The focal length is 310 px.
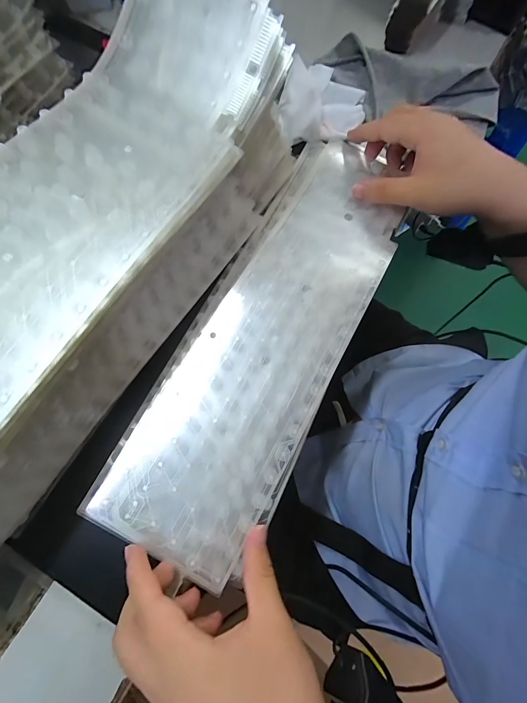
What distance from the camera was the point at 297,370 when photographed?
0.259m

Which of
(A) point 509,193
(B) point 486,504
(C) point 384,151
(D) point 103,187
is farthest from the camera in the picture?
(C) point 384,151

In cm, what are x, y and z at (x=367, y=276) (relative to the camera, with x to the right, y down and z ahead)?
(9.6, -6.9, 28.7)

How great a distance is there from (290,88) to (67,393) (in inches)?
15.00

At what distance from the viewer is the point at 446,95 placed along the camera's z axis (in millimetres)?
367

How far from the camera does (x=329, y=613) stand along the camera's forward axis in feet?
1.169

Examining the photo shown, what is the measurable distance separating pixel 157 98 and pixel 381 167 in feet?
0.742

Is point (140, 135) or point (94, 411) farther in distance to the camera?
point (94, 411)

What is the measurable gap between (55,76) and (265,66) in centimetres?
28.0

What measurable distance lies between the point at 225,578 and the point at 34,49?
50.6 centimetres

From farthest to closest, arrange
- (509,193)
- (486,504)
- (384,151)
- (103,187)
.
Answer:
(384,151), (509,193), (486,504), (103,187)

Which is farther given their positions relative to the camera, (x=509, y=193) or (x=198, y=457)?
(x=509, y=193)

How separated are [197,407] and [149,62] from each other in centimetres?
24.6

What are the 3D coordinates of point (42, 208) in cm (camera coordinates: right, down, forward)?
(-13.1, -8.4, 18.4)

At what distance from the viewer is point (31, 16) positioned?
29.6cm

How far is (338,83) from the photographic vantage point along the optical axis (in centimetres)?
36.0

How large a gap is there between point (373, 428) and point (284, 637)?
0.231 meters

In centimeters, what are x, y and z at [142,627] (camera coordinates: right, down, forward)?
(-7.0, 15.9, 17.8)

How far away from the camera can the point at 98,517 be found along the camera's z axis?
0.738 ft

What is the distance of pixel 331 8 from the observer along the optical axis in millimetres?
451

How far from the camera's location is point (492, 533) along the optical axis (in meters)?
0.206

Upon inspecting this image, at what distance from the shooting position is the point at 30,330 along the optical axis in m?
0.164

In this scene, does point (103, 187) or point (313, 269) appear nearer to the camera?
point (103, 187)
